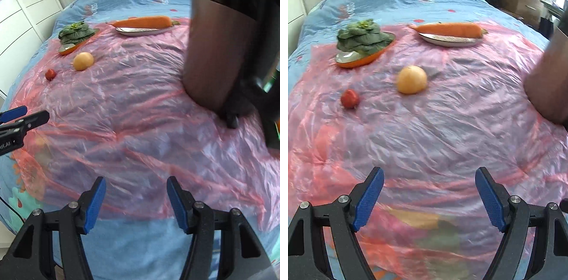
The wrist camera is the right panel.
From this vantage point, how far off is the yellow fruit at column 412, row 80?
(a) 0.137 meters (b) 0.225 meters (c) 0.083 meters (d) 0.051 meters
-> b
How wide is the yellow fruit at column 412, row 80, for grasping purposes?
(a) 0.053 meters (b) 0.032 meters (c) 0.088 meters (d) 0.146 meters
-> a
